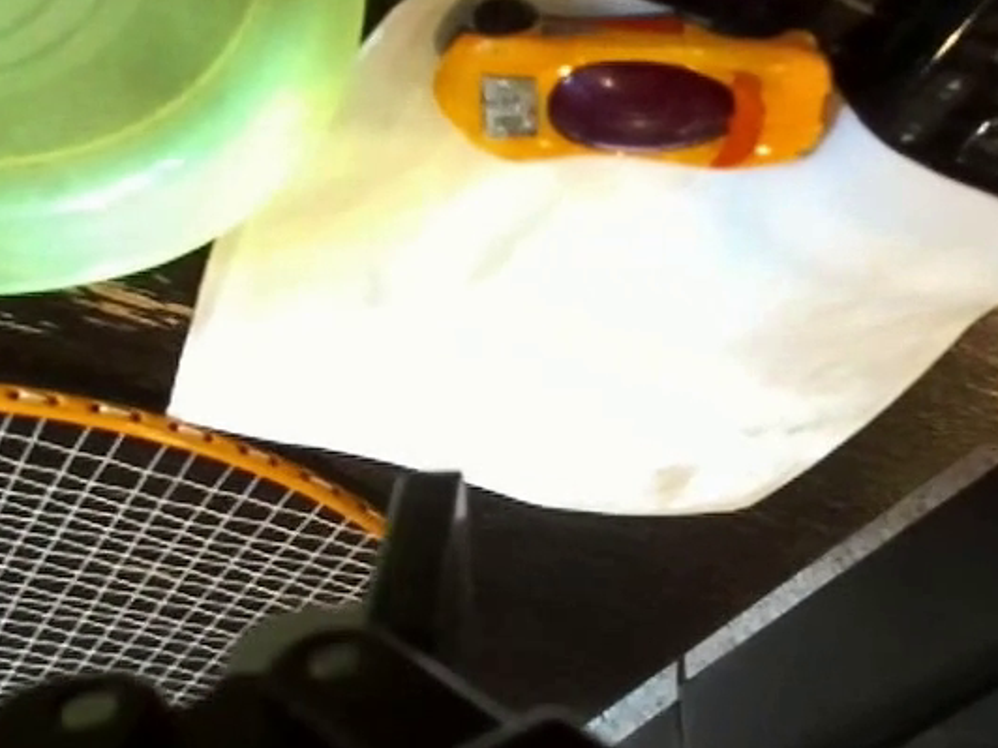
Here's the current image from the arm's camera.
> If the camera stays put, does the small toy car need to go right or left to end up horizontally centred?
Left
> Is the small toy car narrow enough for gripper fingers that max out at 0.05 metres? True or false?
True
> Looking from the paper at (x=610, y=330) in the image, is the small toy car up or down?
Up
